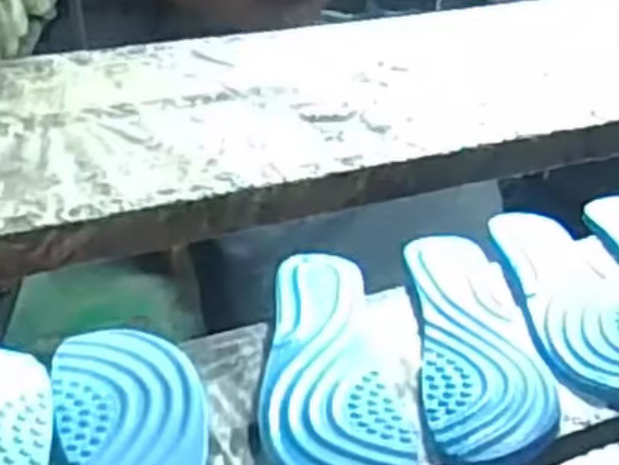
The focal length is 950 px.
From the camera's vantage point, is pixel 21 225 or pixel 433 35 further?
pixel 433 35

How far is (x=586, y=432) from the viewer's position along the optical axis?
55.7 centimetres

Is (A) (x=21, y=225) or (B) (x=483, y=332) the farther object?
(B) (x=483, y=332)

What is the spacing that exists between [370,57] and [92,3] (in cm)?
159.7

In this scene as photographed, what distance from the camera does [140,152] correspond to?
0.433m

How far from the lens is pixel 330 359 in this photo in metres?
0.630

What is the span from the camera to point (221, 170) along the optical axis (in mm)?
416

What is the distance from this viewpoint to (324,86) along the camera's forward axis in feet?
1.629

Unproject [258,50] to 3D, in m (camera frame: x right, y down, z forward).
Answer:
(-0.028, -0.104, 0.550)

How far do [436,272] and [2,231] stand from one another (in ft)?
1.304

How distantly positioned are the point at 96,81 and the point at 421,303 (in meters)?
0.289

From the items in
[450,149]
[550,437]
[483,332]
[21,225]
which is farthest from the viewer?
[483,332]

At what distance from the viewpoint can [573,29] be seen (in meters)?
0.605

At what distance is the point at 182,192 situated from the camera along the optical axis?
40.1 centimetres

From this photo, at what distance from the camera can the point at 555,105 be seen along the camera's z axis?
1.561ft

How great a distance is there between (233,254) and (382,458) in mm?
498

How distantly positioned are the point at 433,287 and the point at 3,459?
30.5 centimetres

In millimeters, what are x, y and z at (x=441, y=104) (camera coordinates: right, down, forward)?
(67, -65, 475)

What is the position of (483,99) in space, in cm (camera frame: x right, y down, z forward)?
(8.9, -6.8, 48.1)

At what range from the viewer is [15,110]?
0.476 m

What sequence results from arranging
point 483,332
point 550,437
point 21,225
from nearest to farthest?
point 21,225
point 550,437
point 483,332

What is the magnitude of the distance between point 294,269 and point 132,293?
0.343m

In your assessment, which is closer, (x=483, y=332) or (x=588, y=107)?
(x=588, y=107)
